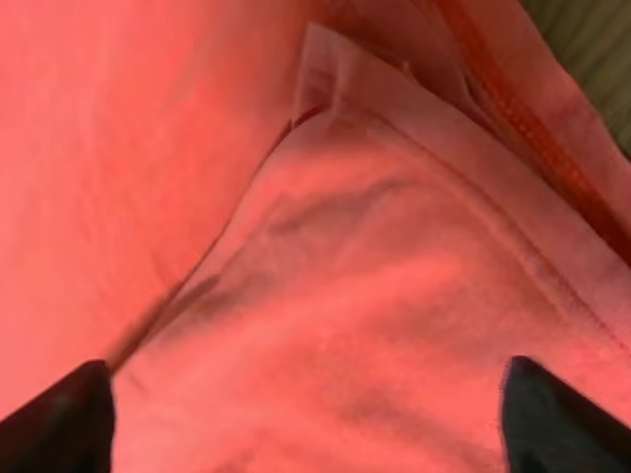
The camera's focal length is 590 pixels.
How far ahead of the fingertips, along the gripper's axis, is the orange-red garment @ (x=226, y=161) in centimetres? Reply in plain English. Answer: Ignoring sideways offset, the orange-red garment is ahead of the fingertips along the gripper's axis by 11.1 cm.
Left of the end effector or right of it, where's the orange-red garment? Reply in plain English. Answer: Horizontally, the orange-red garment is offset from the gripper to the left.
